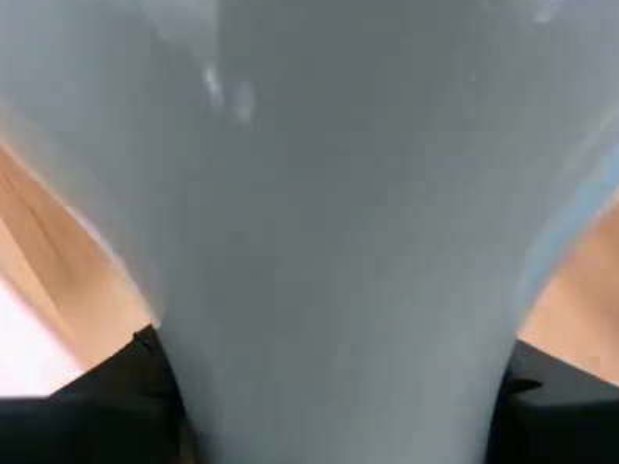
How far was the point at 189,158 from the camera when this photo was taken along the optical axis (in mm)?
62

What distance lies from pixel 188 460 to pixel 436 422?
32 mm

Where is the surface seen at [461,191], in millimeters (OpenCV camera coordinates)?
(18, -5, 62)

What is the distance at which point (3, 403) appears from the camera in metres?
0.034

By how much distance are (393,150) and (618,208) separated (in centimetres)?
20.8

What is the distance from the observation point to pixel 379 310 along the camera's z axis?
2.51 inches

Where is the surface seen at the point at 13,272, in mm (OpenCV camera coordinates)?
(-150, 21, 248)

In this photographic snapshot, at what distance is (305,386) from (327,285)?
0.045 feet

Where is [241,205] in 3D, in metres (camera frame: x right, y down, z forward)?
(-0.008, -0.003, 0.062)

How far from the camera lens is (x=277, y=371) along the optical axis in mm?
66

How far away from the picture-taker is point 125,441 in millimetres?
41

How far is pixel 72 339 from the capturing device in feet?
0.783

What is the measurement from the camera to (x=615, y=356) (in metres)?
0.217

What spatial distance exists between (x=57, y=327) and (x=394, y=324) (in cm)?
22.3

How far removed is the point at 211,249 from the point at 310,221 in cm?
1.4

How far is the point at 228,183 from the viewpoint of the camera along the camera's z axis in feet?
0.203

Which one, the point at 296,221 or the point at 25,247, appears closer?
the point at 296,221

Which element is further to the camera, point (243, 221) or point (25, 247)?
point (25, 247)

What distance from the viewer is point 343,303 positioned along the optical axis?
0.207ft
